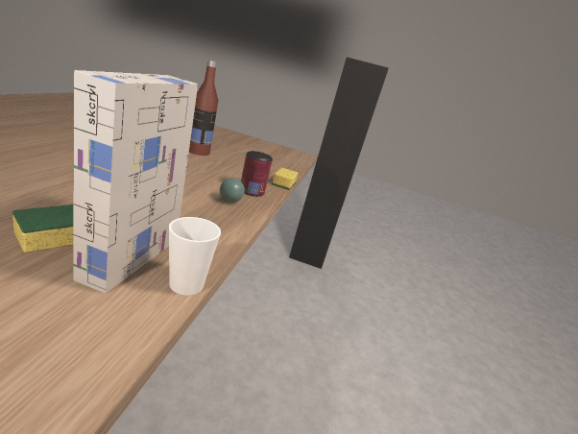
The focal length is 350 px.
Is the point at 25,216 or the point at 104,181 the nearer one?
the point at 104,181

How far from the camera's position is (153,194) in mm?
529

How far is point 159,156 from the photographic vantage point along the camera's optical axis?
51.2 centimetres

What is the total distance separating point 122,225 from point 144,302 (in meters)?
0.115

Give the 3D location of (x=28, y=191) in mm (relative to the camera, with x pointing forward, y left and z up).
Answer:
(693, 522, 51)

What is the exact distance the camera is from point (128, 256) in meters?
0.520

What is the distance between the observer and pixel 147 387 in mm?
1389

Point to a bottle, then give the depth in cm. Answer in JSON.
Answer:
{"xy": [204, 113], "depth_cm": 112.2}

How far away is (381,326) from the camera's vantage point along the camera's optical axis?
210.7 centimetres

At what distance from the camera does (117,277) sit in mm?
511

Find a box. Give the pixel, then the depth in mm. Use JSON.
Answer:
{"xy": [127, 170], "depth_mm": 449}

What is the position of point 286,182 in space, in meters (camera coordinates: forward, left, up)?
(1.074, 0.007, 0.105)

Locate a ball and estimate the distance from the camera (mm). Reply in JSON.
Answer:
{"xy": [231, 190], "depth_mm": 849}

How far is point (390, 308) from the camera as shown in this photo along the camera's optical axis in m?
2.303

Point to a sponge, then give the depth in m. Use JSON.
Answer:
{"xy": [44, 228], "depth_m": 0.531}

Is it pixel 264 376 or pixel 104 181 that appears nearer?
pixel 104 181

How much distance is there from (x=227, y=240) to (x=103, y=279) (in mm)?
266

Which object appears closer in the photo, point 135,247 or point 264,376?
point 135,247

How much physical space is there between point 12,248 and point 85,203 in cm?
19.5

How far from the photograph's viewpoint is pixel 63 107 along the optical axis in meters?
1.309

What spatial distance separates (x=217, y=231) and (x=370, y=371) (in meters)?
1.530
